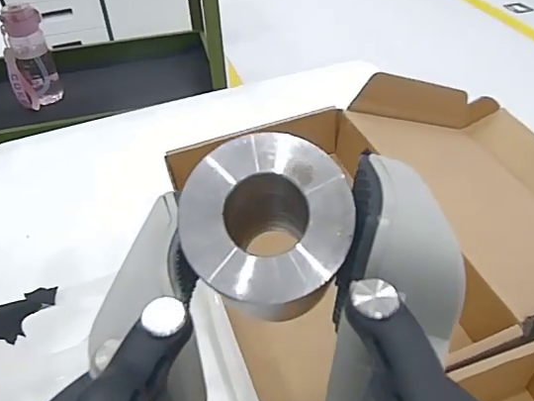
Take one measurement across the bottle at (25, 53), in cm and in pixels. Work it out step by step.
Actual span ≈ 21.2 cm
Edge pixels: (11, 5), (42, 105)
Span in pixels = √((42 − 11)² + (105 − 5)²) = 105 px
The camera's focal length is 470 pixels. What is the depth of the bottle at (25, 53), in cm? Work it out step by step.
Distance = focal length × actual span ÷ span in pixels = 470 × 21.2 ÷ 105 = 94.9 cm
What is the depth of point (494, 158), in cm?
58.3
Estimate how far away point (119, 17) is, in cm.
194.2
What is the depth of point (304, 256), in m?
0.105
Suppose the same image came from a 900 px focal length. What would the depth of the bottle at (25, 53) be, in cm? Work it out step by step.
Distance = focal length × actual span ÷ span in pixels = 900 × 21.2 ÷ 105 = 181.7 cm
